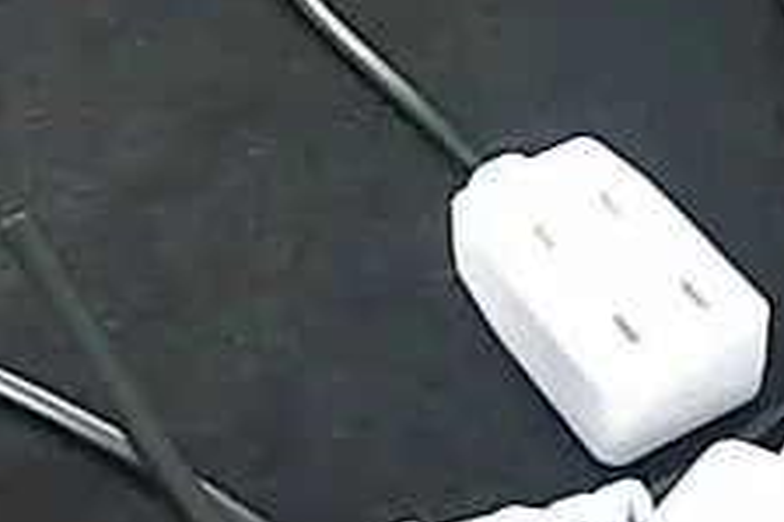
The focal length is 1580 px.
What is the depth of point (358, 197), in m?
0.268
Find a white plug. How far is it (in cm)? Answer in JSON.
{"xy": [621, 310], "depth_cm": 22.8}
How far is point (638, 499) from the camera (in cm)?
22.3
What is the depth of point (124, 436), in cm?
24.2
